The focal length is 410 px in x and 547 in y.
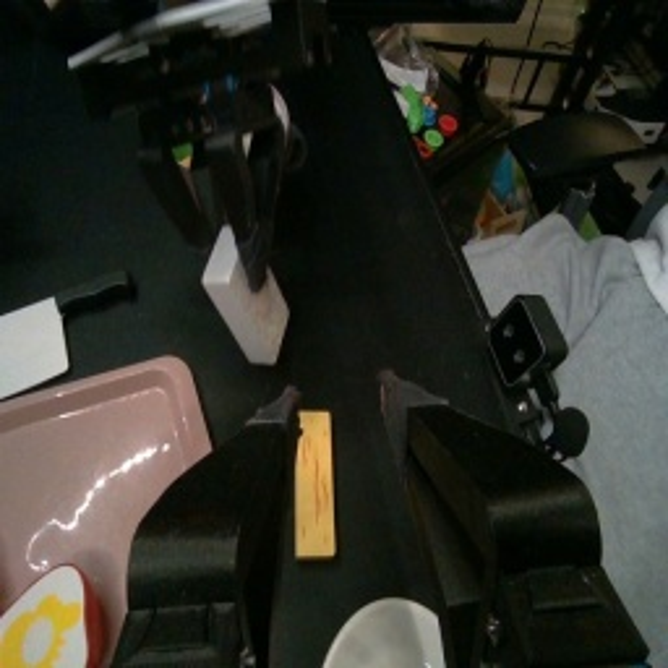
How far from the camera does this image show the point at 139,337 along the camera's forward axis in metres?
0.301

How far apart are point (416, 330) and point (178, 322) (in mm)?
187

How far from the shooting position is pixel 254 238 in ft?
0.750

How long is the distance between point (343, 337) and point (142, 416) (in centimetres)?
15.1

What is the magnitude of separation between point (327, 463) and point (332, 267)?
0.436ft

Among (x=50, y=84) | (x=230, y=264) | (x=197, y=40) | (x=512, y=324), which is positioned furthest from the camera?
(x=50, y=84)

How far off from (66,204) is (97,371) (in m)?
0.132

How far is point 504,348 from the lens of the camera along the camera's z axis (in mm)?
318

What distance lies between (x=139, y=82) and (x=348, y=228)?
0.721 feet

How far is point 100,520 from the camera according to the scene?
246 mm

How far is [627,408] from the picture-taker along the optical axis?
0.484 meters

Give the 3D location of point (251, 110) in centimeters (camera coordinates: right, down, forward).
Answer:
(-4.0, -8.2, 19.7)

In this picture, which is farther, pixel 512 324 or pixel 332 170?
pixel 332 170

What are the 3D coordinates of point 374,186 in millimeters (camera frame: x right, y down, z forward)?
(38, -110, 399)

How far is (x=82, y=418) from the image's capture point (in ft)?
0.881

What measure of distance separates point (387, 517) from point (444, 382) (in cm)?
9.3

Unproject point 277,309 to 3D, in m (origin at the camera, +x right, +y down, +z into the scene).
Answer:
(-0.040, -0.015, 0.288)

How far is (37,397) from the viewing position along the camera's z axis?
260 mm

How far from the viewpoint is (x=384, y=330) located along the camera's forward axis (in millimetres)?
332

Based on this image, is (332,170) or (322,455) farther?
(332,170)

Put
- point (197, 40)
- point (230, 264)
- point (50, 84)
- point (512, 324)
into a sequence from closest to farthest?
point (197, 40)
point (230, 264)
point (512, 324)
point (50, 84)

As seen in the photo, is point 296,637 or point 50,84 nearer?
point 296,637

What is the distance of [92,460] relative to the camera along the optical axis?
0.259 m
